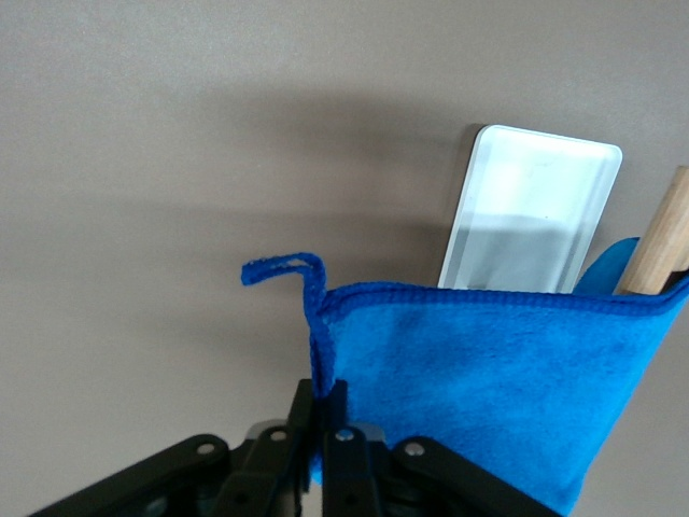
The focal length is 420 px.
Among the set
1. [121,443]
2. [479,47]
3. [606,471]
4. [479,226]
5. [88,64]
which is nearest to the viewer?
[88,64]

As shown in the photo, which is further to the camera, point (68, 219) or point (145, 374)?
point (145, 374)

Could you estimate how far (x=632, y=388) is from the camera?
19.2cm

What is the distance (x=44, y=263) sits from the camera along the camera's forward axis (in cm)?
27.8

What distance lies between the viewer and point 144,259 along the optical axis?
0.936ft

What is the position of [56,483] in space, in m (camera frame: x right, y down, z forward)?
(-0.243, 0.183, 0.345)

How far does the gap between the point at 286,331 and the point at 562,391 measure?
19.6cm

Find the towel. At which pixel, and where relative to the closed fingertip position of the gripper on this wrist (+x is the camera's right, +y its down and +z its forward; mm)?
(484, 400), offset (71, -2, 20)

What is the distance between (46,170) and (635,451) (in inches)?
22.23

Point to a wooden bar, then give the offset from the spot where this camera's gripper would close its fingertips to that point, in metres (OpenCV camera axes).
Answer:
(658, 237), offset (0.140, -0.073, 0.008)

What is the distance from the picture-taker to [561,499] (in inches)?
8.33

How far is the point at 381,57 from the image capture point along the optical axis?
25.7 cm

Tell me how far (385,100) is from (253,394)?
244mm

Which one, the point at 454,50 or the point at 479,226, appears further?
the point at 479,226

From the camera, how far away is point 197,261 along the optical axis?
0.954ft

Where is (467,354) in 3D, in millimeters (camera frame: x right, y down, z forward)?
(50, 39, 175)

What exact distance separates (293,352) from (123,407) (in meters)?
0.142

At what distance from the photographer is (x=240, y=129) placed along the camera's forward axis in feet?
0.863

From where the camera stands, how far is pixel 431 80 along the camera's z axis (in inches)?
10.47
